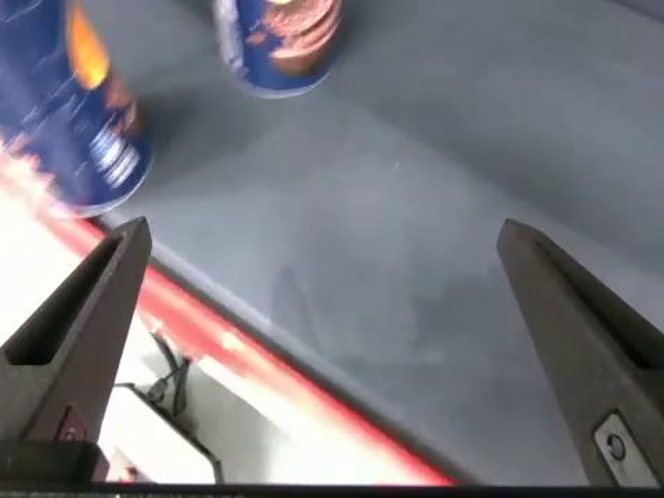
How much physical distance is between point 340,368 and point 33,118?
0.145 meters

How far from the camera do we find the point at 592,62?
0.265 meters

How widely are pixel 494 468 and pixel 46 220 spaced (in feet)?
0.740

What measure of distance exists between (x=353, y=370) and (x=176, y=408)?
959 millimetres

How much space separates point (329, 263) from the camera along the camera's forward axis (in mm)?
203

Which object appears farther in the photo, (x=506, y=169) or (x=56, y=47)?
(x=506, y=169)

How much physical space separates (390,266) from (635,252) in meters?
0.116

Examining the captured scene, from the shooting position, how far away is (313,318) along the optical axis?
0.632 ft

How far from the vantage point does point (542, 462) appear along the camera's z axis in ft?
0.604

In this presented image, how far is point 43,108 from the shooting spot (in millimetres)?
139

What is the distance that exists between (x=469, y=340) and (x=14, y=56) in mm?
191

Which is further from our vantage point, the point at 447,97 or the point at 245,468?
the point at 245,468

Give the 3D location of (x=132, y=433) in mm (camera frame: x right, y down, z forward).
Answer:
(-423, 392, 920)

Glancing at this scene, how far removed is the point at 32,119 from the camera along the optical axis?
140 millimetres

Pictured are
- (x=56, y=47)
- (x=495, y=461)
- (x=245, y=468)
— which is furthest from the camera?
(x=245, y=468)

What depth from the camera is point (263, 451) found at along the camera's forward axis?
1.013 meters

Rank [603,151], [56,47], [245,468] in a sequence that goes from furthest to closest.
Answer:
1. [245,468]
2. [603,151]
3. [56,47]

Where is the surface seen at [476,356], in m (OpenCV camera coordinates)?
(0.060, 0.045, 0.196)

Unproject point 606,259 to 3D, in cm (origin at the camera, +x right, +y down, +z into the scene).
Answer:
(12.6, 0.5, 22.1)

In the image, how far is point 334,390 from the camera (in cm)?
18.5

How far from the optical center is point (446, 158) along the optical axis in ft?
0.757

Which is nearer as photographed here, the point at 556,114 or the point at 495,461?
the point at 495,461

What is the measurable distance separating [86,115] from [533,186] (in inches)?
7.95
